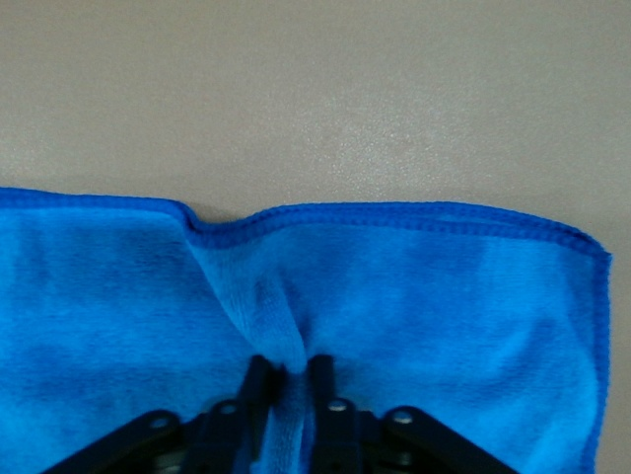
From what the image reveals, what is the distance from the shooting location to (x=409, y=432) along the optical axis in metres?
0.103

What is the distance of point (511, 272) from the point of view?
0.483ft

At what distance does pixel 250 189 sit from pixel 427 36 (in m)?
0.086

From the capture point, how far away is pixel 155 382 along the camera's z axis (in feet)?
0.470

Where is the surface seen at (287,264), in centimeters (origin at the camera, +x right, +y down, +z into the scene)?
(-1.1, 1.0, 14.3)

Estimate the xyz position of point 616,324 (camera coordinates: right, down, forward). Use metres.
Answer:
(0.120, 0.034, 0.152)

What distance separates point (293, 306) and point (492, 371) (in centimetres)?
8.3

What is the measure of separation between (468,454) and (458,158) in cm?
9.9

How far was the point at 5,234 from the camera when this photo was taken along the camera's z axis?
0.135 meters

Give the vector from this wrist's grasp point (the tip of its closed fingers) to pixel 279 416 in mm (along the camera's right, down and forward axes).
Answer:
(-3, 5, -26)

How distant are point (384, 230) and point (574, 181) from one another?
76 millimetres

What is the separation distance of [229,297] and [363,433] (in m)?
0.065

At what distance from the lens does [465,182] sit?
145mm

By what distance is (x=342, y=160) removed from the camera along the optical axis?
143mm

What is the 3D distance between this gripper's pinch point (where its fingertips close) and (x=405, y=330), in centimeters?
5.4

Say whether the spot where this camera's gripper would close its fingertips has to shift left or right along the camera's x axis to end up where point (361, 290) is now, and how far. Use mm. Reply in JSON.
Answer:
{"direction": "right", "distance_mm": 27}

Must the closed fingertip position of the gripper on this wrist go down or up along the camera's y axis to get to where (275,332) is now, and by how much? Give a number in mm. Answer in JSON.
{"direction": "up", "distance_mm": 26}

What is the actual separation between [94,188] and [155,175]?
0.023m

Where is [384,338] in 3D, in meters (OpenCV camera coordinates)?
(0.025, 0.038, 0.147)

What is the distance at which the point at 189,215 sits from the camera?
0.139 m

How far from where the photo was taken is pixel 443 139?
5.63 inches

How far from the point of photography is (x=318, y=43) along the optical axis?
0.139m
